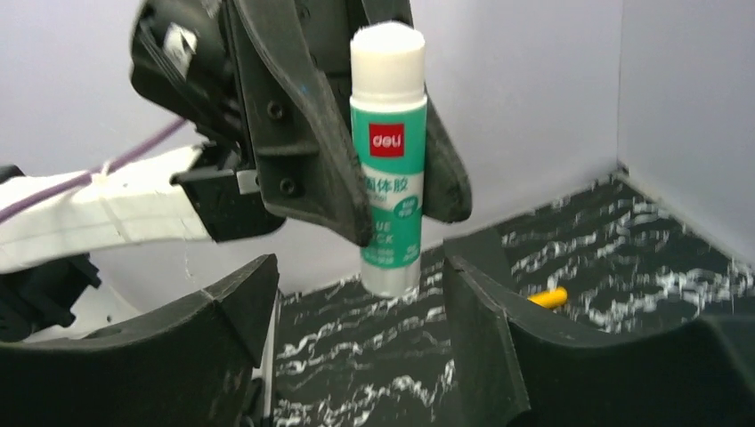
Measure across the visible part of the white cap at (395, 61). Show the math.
True size ≈ 1.7 cm
Edge pixels: (350, 61), (423, 62)
Apparent size = √((423 - 350)² + (62 - 61)²) = 73 px
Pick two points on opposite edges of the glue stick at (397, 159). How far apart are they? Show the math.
True size ≈ 1.7 cm
Edge pixels: (360, 159), (424, 159)
Apparent size = 424 - 360 = 64 px
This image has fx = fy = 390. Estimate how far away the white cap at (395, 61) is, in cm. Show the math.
Distance = focal length · true size / apparent size = 390 · 1.7 / 73 = 9.1 cm
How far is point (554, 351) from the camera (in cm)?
6.0
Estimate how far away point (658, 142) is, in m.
0.639
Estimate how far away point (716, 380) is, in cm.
3.6
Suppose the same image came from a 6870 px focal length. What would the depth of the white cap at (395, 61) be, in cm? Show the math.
Distance = focal length · true size / apparent size = 6870 · 1.7 / 73 = 160.0 cm
